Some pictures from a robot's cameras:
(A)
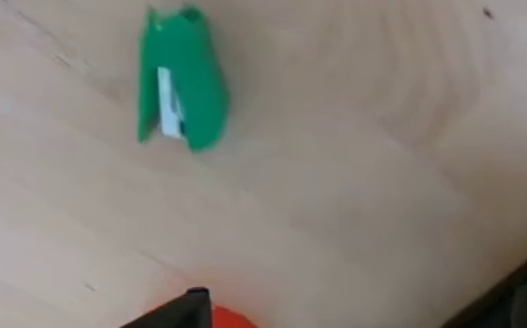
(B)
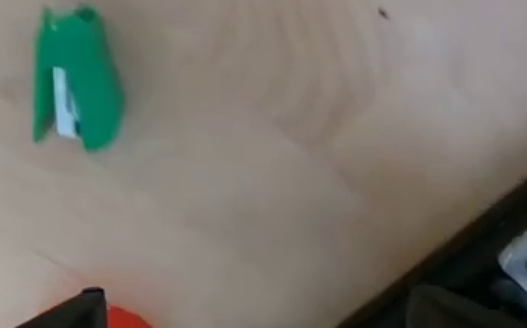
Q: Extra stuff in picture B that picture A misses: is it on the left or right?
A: right
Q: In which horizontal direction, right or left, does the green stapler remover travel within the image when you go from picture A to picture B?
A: left
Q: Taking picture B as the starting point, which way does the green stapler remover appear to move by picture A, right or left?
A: right
